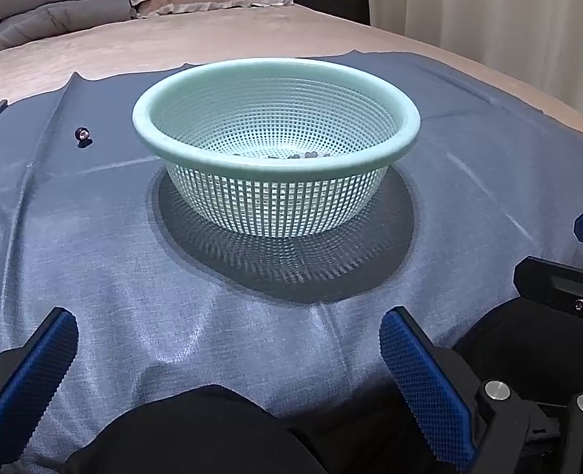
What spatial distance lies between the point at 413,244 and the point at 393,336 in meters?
0.175

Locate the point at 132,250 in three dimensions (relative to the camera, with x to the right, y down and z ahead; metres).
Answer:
(-0.107, 0.010, 0.239)

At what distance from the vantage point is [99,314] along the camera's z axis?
20.3 cm

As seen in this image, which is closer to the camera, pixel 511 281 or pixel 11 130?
pixel 511 281

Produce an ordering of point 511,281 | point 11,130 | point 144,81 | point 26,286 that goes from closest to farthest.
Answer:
1. point 26,286
2. point 511,281
3. point 11,130
4. point 144,81

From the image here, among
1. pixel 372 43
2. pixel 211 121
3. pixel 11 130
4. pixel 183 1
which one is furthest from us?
pixel 183 1

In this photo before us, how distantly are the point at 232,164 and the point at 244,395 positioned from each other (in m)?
0.123

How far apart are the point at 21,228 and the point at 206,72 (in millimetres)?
205

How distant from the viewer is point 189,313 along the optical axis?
0.215 meters

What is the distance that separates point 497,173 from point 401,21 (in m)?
1.527

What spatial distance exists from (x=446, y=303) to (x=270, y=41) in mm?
697

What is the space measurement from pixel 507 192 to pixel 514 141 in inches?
4.90

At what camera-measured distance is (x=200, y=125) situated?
0.315 m

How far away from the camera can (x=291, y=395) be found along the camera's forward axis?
0.654ft

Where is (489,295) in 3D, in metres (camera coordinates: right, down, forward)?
(0.145, 0.044, 0.246)

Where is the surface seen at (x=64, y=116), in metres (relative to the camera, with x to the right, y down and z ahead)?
(-0.277, -0.148, 0.387)

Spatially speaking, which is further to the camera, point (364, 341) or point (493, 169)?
point (493, 169)

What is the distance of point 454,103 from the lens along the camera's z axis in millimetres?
480

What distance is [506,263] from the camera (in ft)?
0.871

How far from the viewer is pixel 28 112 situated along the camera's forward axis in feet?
1.380

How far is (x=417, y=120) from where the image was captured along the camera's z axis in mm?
239

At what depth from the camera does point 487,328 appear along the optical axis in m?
0.202

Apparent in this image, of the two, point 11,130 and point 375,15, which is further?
point 375,15
